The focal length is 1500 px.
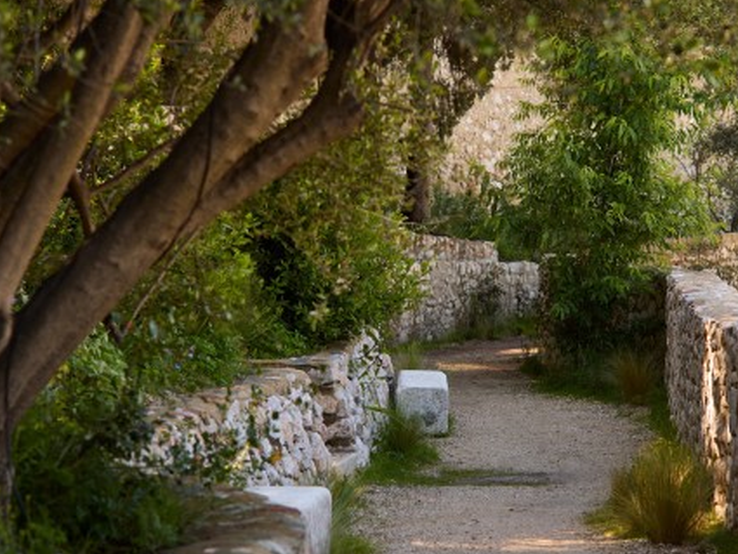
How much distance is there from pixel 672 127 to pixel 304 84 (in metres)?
12.9

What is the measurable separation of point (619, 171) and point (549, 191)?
2.87 ft

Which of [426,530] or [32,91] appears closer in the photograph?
[32,91]

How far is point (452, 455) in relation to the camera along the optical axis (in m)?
13.4

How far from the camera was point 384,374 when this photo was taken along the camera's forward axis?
49.2 feet

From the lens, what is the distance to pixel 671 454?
11.0 m

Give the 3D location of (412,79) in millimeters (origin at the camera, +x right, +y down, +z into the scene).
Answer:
(172, -780, 5933)

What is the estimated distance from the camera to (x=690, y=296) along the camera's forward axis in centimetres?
1369

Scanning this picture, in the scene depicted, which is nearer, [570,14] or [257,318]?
[570,14]

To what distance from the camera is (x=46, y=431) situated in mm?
5988

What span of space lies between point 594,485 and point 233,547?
705cm

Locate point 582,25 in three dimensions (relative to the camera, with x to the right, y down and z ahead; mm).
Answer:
(1314, -1550, 9207)

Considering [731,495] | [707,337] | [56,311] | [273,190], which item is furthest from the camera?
[707,337]

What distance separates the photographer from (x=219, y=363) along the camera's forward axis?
32.0ft

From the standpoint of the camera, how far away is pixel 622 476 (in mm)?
10629

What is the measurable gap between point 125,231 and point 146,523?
3.50 ft

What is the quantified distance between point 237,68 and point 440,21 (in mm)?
834

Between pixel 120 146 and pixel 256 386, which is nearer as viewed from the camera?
pixel 120 146

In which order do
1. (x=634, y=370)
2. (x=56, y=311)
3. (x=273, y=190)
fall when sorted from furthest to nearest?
1. (x=634, y=370)
2. (x=273, y=190)
3. (x=56, y=311)

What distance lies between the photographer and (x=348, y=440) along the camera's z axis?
12273 mm

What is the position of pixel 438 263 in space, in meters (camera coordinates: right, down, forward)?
(1.06, -0.21, 22.85)

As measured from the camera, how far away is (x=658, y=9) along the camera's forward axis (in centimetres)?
681

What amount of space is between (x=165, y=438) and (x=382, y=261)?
20.3ft
